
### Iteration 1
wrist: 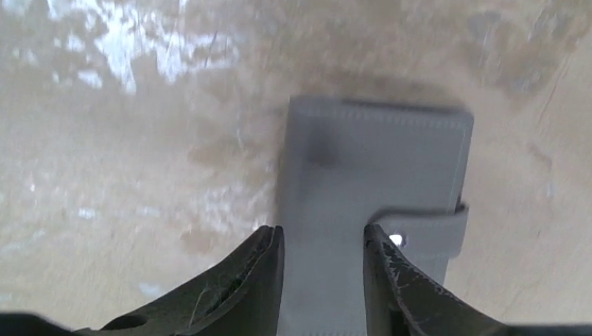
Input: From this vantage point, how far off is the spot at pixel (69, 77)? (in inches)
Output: 6.7 in

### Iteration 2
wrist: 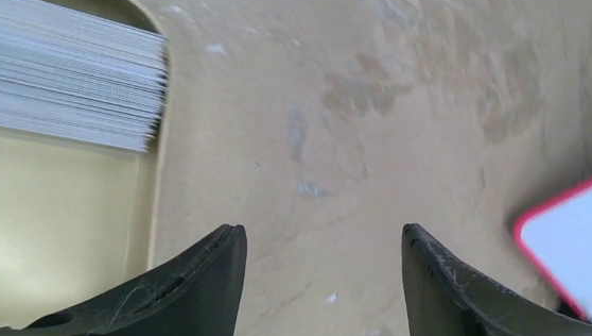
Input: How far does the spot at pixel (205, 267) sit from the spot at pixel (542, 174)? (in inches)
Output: 15.3 in
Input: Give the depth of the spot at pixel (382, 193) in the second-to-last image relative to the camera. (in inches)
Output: 7.4 in
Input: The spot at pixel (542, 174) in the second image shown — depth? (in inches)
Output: 15.9 in
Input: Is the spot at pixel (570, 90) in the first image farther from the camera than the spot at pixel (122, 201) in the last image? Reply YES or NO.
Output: NO
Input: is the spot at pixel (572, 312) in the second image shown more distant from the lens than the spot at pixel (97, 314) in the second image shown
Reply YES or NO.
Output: YES
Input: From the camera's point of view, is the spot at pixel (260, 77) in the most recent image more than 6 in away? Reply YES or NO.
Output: YES
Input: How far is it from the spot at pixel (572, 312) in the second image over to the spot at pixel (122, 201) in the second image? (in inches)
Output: 17.1 in
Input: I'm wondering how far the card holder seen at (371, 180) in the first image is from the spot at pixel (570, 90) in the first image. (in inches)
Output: 4.0 in
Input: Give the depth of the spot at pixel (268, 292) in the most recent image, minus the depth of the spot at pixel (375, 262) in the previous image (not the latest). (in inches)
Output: 8.1 in
